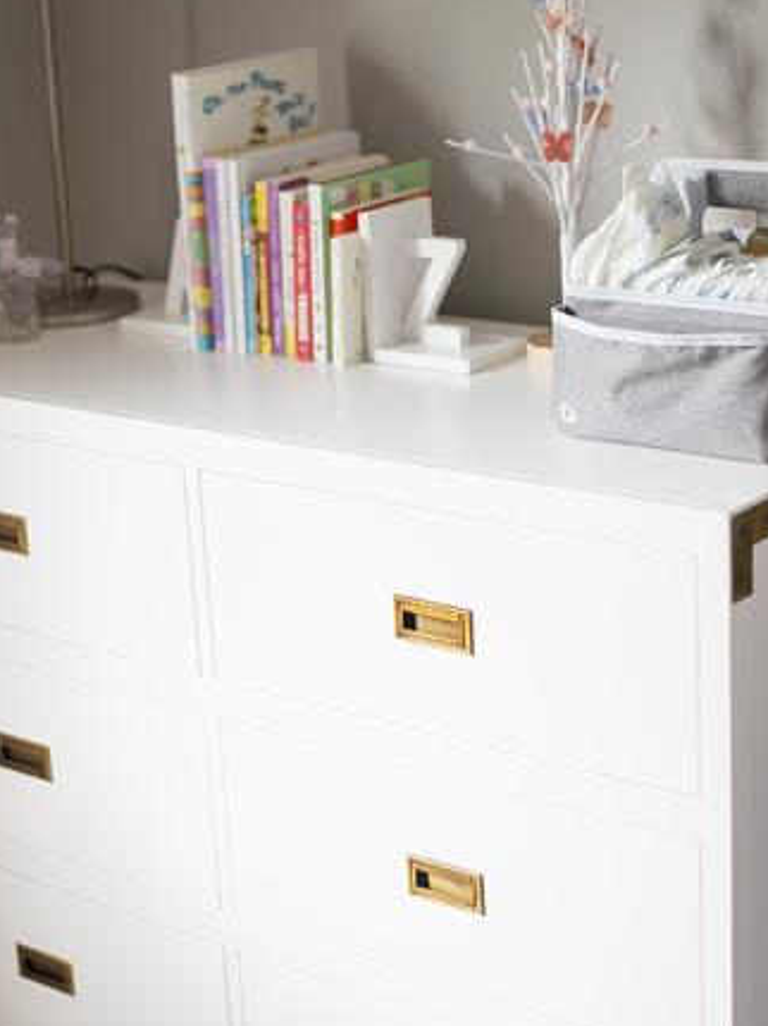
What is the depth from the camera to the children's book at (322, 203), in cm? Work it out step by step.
Opposite edges: (375, 155), (313, 359)
True size across the view ≈ 22.1 cm
Size in pixels = sqrt((375 - 313)^2 + (359 - 155)^2) = 213 px
Focal length ≈ 2200 px
Distance = focal length * true size / size in pixels = 2200 * 22.1 / 213 = 228.3 cm
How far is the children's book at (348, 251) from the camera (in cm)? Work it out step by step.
Opposite edges: (380, 167), (359, 363)
True size across the view ≈ 20.2 cm
Size in pixels = sqrt((380 - 359)^2 + (363 - 167)^2) = 197 px
Distance = focal length * true size / size in pixels = 2200 * 20.2 / 197 = 225.6 cm
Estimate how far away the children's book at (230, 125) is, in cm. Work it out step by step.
Opposite edges: (187, 70), (206, 348)
True size across the view ≈ 30.1 cm
Size in pixels = sqrt((206 - 187)^2 + (348 - 70)^2) = 279 px
Distance = focal length * true size / size in pixels = 2200 * 30.1 / 279 = 237.3 cm
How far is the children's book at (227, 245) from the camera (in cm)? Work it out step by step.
Opposite edges: (338, 130), (216, 347)
True size across the view ≈ 26.7 cm
Size in pixels = sqrt((338 - 216)^2 + (347 - 130)^2) = 249 px
Distance = focal length * true size / size in pixels = 2200 * 26.7 / 249 = 235.9 cm
